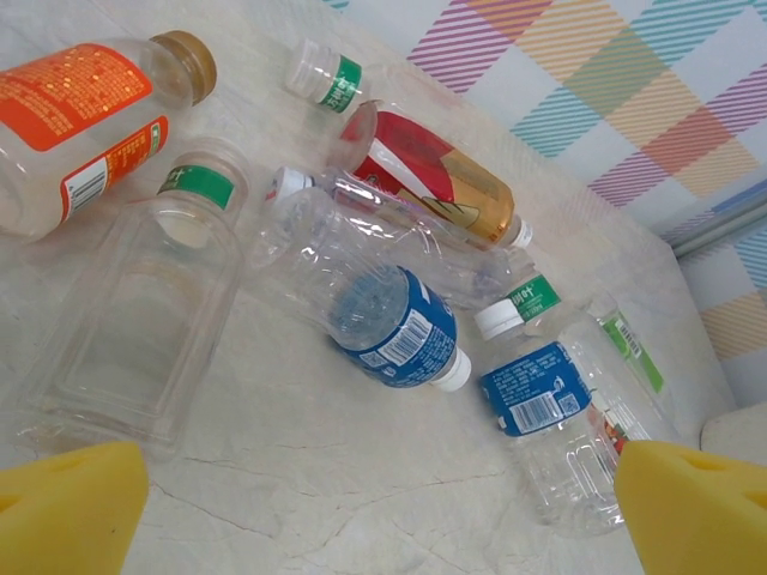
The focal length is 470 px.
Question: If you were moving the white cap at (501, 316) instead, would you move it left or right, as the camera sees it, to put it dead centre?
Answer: left

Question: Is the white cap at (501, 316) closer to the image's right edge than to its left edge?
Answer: yes

